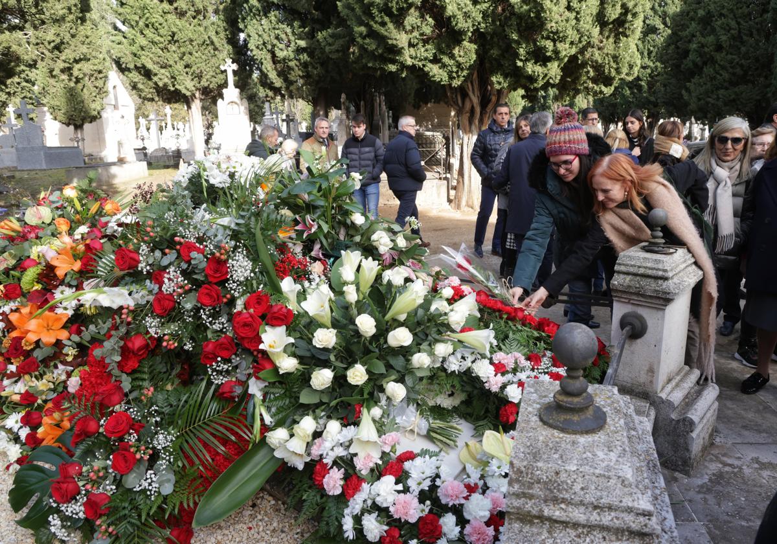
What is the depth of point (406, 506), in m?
2.17
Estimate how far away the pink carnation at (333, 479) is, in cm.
227.7
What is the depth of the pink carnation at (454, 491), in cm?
218.6
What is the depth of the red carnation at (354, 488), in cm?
227.1
